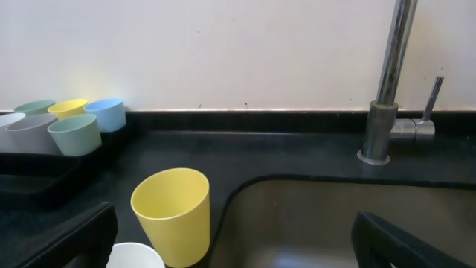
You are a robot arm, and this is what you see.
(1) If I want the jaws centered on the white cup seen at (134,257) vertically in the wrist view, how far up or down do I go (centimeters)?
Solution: 9.8 centimetres down
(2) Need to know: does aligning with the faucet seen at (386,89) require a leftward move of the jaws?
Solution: Nope
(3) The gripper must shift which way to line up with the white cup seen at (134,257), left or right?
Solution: Left
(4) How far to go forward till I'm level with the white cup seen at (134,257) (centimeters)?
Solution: 4.6 centimetres
